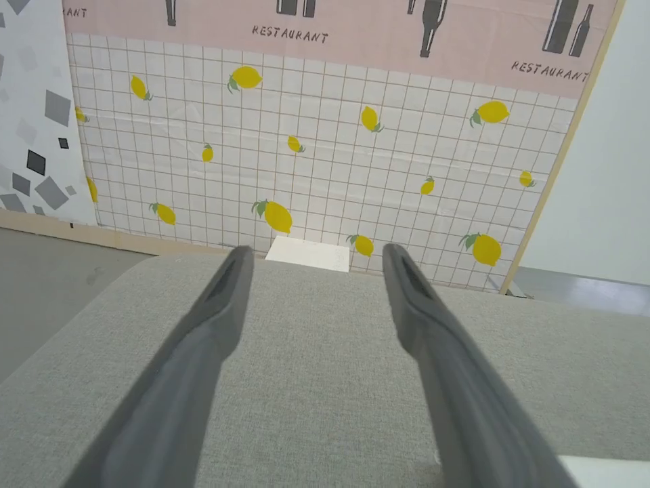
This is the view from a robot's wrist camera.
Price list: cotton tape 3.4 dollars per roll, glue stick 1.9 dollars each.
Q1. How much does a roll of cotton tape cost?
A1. 3.4 dollars

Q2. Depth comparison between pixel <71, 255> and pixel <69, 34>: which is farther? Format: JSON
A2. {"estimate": "pixel <71, 255>"}

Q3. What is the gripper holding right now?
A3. Nothing, it's empty.

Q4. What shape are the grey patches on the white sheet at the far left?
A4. They are tilted squares of different sizes.

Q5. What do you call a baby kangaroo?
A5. A joey

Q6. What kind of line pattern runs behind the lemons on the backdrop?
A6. Thin lines cross to form a grid of squares.

